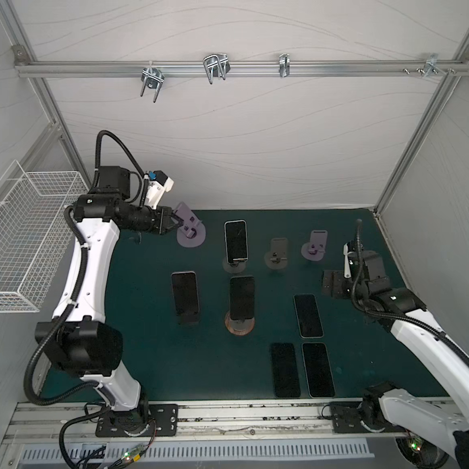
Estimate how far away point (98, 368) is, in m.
0.471
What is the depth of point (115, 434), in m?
0.729
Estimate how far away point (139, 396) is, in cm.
66.5
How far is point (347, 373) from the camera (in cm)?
82.9
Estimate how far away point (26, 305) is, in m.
0.582
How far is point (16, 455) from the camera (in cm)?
70.9
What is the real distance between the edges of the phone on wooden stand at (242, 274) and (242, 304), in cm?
9.2
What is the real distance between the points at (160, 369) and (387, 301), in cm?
61.2
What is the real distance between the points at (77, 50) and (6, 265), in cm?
60.6
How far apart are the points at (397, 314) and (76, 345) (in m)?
0.554
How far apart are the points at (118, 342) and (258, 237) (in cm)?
59.1
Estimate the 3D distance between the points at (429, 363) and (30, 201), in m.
0.973
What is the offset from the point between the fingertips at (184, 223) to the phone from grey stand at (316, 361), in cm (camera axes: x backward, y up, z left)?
-7.9, -39.1, -36.7
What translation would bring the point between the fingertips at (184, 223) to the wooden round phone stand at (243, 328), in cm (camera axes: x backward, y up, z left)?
-14.5, -31.7, -16.2
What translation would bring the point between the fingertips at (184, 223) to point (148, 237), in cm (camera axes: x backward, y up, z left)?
7.9, -3.5, 7.0
